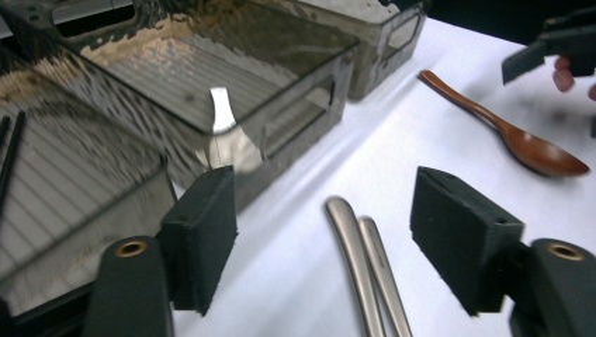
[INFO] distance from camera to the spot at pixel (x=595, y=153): 27.7 cm
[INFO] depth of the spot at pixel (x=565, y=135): 29.4 cm
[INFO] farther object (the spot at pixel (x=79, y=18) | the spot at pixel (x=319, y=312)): the spot at pixel (x=79, y=18)
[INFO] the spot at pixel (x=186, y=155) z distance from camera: 17.8 cm
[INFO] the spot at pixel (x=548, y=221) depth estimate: 22.2 cm
